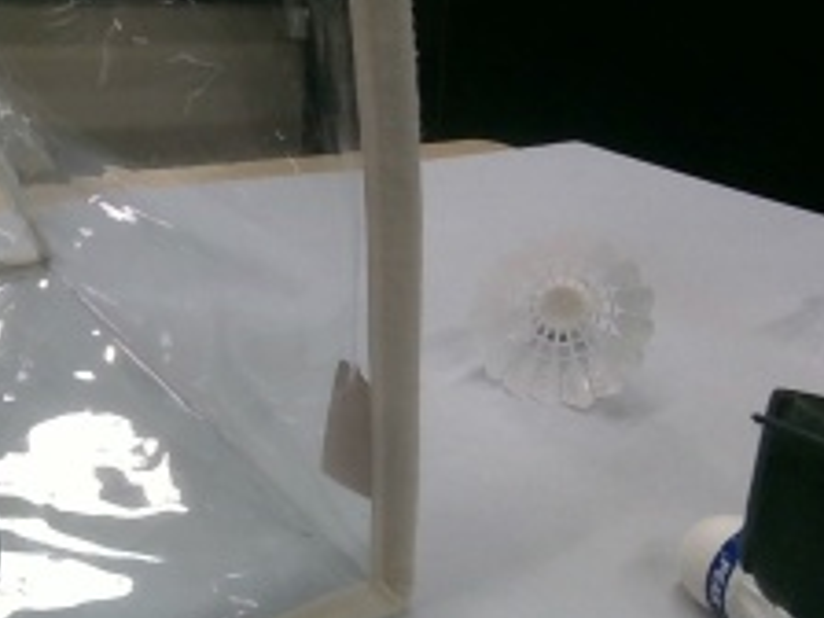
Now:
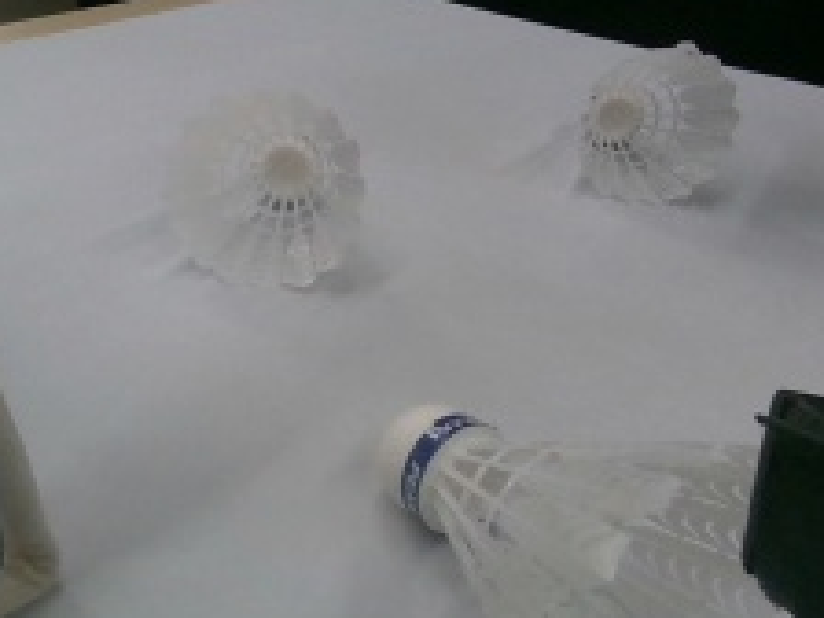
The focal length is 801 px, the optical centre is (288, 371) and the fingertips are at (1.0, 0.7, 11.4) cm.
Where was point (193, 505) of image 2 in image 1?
[508, 568]
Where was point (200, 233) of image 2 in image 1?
[493, 350]
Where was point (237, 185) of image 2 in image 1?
[518, 314]
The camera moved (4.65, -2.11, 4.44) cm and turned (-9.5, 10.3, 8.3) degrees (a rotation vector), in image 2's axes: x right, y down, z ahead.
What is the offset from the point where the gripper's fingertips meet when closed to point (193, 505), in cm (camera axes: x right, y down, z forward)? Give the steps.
Match in image 1: (508, 568)
Lens distortion: small
Corrected for the turn = (508, 568) rotated by (9.5, -10.3, -8.3) degrees = (371, 406)
Parallax in x = 371 − 193 = 178 px
Pixels from centre = 371 − 288 = 83 px
Depth = (focal length × move right − pixels from centre × move ahead) ÷ parallax = (801 × 4.65 − 83 × 4.44) ÷ 178 = (3724.65 − 368.52) ÷ 178 = 3356.13 ÷ 178 = 18.9 cm
Right of the camera = (x − centre x) × depth ÷ focal length = (193 − 288) × 18.9 ÷ 801 = -2.2 cm
Down from the camera = (y − centre y) × depth ÷ focal length = (505 − 371) × 18.9 ÷ 801 = 3.2 cm
From the fingertips = (right, down, depth) − fingertips = (-2.2, 3.2, 18.9) − (1.0, 0.7, 11.4) = (-3.2, 2.5, 7.5) cm
Between the fingers? no
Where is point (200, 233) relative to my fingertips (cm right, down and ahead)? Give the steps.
Match in image 1: (493, 350)
Lens distortion: small
Corrected for the turn = (493, 350) rotated by (9.5, -10.3, -8.3) degrees = (333, 199)
Parallax in x = 333 − 200 = 133 px
Pixels from centre = 333 − 288 = 45 px
Depth = (focal length × move right − pixels from centre × move ahead) ÷ parallax = (801 × 4.65 − 45 × 4.44) ÷ 133 = (3724.65 − 199.8) ÷ 133 = 3524.85 ÷ 133 = 26.5 cm
Right of the camera = (x − centre x) × depth ÷ focal length = (200 − 288) × 26.5 ÷ 801 = -2.9 cm
Down from the camera = (y − centre y) × depth ÷ focal length = (233 − 371) × 26.5 ÷ 801 = -4.6 cm
From the fingertips = (right, down, depth) − fingertips = (-2.9, -4.6, 26.5) − (1.0, 0.7, 11.4) = (-3.9, -5.3, 15.1) cm
Between the fingers? no
